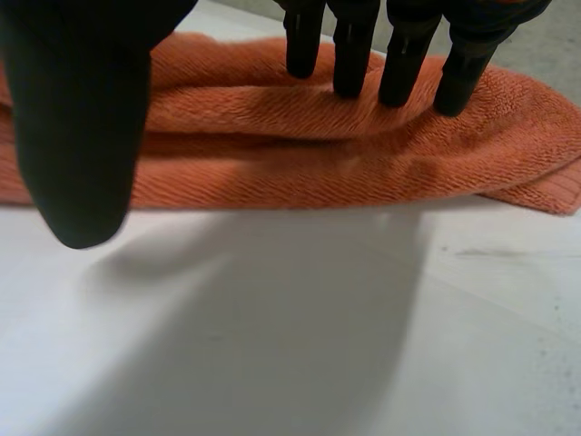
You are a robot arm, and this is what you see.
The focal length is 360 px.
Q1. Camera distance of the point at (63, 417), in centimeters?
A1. About 9.6 centimeters.

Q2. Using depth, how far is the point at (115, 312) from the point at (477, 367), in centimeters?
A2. About 12.4 centimeters.

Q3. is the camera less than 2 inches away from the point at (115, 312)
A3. No.

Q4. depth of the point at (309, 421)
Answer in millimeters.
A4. About 97 millimeters.

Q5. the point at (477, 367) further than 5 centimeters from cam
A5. Yes.

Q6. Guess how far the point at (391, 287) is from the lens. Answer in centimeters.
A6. About 14.2 centimeters.

